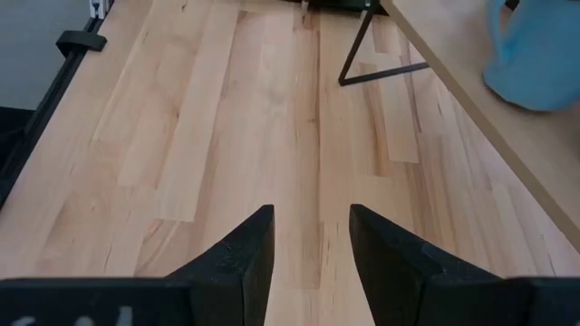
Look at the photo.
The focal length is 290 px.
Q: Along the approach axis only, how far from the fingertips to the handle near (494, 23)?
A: 17.8 cm
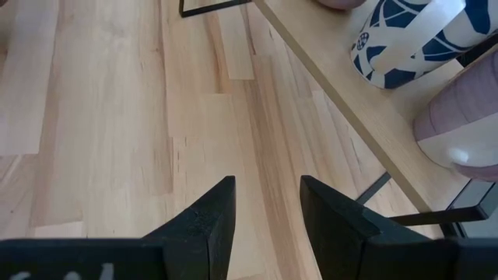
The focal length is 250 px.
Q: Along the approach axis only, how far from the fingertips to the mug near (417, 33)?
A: 8.7 cm
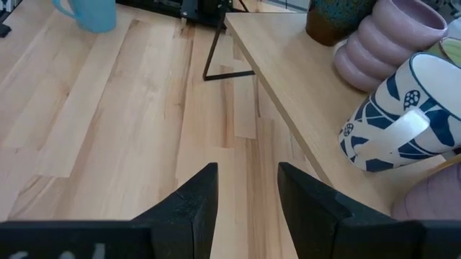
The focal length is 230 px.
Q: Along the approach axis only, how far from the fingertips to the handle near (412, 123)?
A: 7.0 cm
